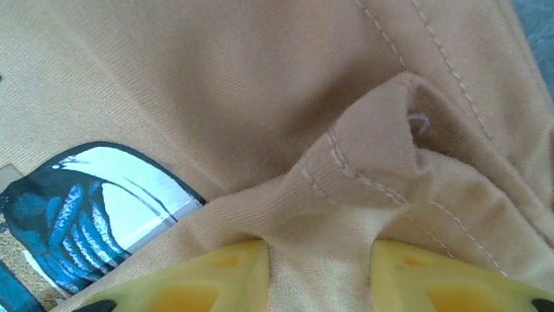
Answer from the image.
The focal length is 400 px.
For this frame, decide whether the end effector is aligned with the cloth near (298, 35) to within 0.024 m. Format: JSON
Answer: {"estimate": false}
